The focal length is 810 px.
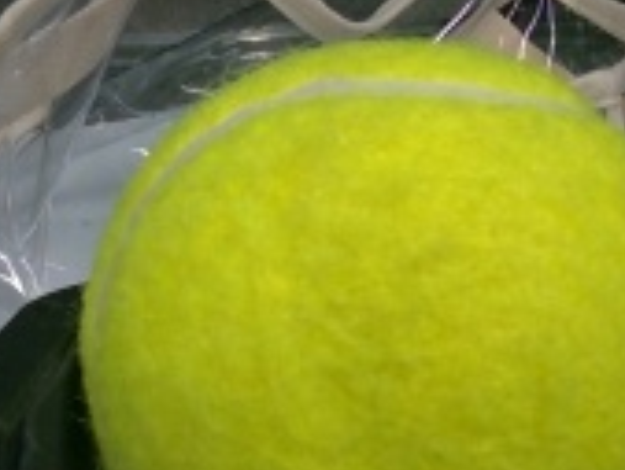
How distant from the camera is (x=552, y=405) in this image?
0.208ft

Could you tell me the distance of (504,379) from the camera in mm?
63

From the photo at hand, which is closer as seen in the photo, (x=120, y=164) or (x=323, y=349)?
(x=323, y=349)

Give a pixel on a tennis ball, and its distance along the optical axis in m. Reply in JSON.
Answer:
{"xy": [404, 353], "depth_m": 0.063}

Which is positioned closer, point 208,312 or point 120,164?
point 208,312

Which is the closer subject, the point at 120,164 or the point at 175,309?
the point at 175,309

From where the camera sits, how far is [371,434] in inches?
2.47

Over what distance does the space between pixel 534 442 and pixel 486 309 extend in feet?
0.038

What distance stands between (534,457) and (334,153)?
0.097ft

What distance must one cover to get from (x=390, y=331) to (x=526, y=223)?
0.046ft

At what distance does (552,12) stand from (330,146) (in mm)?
334

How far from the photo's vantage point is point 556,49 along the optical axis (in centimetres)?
37.2

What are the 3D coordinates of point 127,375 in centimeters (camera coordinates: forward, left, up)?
(6.9, 1.6, -1.2)

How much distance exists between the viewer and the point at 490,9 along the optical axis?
1.241ft

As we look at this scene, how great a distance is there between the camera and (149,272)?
6.9 cm

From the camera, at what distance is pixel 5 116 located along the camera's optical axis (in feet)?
0.758

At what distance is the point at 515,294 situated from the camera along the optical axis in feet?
0.208

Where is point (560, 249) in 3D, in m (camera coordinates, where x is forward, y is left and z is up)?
(0.065, -0.020, -0.001)
